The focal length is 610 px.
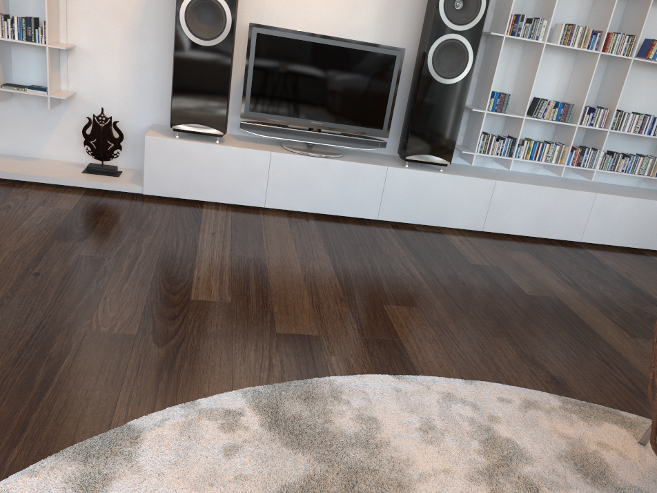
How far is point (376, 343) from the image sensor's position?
2.11 metres

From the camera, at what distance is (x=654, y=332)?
1.59 m

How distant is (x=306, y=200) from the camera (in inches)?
133

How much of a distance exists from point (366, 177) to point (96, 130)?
1453 mm

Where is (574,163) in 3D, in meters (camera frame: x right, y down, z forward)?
(1.47, -0.49, 3.69)

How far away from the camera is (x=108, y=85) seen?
3.36 metres

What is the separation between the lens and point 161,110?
3445 mm

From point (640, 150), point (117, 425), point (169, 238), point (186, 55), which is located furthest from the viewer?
point (640, 150)

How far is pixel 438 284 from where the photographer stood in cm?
275

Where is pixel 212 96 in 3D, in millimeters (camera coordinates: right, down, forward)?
(-587, -755, 3147)

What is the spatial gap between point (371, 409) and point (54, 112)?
260 cm

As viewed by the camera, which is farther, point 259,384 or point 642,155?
point 642,155

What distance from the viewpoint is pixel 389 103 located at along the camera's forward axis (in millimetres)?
3423

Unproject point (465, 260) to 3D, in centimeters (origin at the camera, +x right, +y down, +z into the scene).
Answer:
(70, 7, 311)

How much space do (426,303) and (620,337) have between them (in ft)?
2.67

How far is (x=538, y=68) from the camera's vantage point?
3442 mm

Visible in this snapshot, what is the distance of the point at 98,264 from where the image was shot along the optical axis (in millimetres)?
2375

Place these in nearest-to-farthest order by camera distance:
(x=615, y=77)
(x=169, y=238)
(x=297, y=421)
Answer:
(x=297, y=421) → (x=169, y=238) → (x=615, y=77)

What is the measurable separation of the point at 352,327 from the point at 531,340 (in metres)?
0.71

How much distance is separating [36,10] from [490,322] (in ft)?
8.91

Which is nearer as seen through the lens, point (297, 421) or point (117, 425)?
point (117, 425)

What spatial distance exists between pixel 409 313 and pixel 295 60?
1.59m

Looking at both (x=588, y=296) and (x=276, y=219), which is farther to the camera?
(x=276, y=219)
